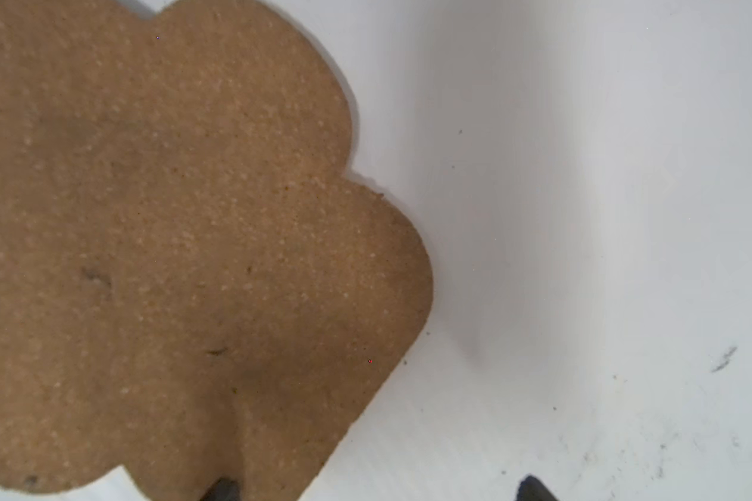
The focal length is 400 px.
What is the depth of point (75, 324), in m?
0.089
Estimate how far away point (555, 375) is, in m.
0.125
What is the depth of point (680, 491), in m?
0.142
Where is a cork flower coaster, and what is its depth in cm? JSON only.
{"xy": [168, 298], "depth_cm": 9.3}
